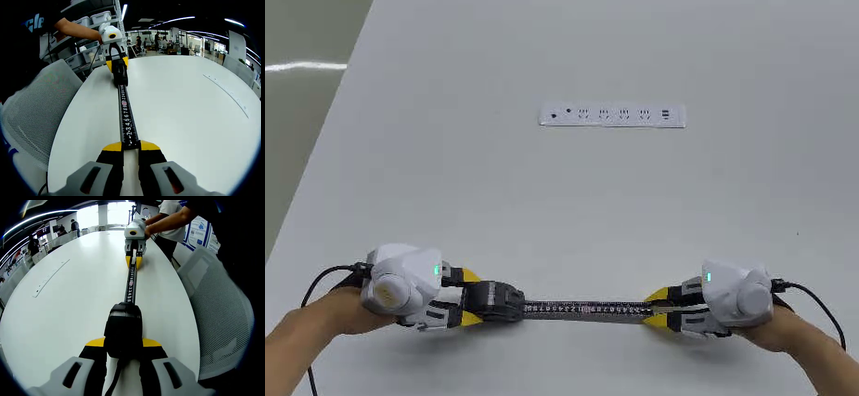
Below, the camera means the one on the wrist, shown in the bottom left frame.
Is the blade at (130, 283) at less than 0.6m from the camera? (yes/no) Yes.
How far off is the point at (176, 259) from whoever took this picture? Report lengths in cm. 213.3
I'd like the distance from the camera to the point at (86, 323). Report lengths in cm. 17.3
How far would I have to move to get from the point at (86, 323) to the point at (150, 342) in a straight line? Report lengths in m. 0.143
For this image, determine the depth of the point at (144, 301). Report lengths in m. 0.223
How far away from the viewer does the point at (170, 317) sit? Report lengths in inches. 7.7
